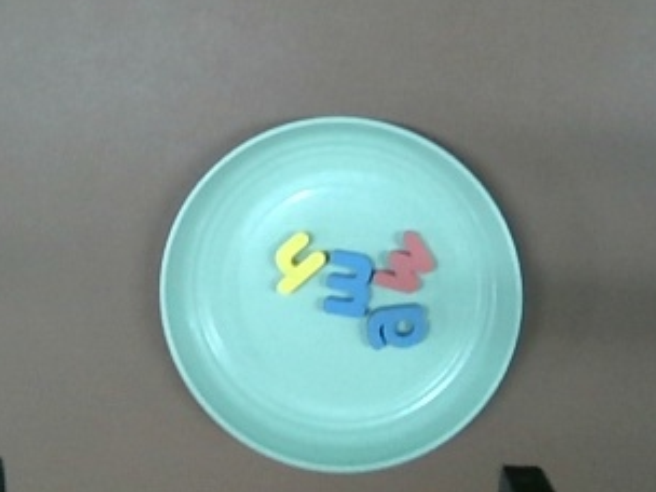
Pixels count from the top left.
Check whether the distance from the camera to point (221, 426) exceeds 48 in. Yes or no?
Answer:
no
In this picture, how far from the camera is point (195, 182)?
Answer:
19.2 in
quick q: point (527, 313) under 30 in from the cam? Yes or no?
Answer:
yes
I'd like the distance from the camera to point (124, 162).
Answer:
19.2 in
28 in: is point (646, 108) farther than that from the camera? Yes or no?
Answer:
no
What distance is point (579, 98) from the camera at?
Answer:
18.3 in
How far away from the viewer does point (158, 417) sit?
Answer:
20.2 in
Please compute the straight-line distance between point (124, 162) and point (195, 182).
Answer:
1.7 in
